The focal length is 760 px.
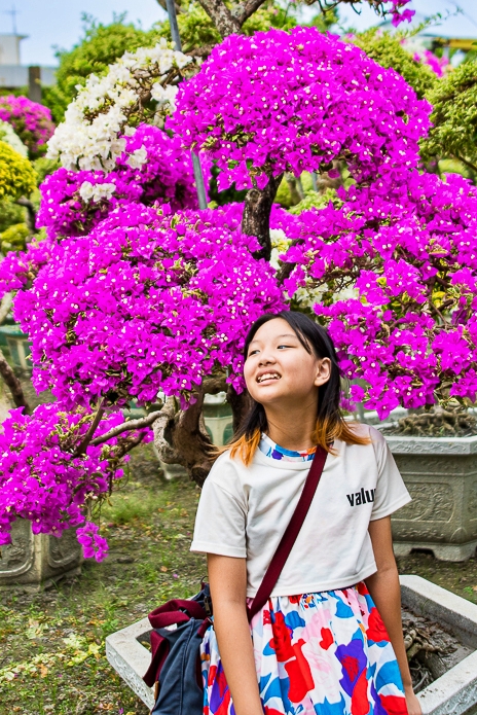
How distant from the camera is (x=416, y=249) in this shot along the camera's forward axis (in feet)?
5.41

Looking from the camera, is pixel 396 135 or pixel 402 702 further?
pixel 396 135

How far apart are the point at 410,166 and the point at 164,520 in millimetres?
3034

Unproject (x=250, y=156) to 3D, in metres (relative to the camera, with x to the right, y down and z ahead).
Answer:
(0.03, -0.47, 1.75)

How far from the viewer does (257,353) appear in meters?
1.53

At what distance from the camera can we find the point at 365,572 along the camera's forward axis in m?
1.53

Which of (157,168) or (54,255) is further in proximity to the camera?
(157,168)

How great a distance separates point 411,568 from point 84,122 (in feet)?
7.99

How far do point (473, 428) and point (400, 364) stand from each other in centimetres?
234

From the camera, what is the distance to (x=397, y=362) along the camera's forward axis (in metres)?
1.55

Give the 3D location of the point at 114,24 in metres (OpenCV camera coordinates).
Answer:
(-1.46, -3.93, 8.78)

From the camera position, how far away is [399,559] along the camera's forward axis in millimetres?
3621

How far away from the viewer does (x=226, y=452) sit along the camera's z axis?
155 centimetres

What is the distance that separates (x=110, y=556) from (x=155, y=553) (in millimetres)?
232

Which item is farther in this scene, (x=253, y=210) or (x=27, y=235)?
(x=27, y=235)

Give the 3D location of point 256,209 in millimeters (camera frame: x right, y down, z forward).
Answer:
(50, -416, 2111)

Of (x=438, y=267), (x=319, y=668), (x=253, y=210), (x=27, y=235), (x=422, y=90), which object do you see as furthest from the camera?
(x=27, y=235)

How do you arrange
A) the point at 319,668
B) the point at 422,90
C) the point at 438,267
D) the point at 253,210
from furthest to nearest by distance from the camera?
the point at 422,90 > the point at 253,210 > the point at 438,267 > the point at 319,668

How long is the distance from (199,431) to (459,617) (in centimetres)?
88

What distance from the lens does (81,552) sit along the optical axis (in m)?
3.77

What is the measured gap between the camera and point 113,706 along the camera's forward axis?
268 cm

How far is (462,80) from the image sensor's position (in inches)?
153

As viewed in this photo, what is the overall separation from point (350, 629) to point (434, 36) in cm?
1828
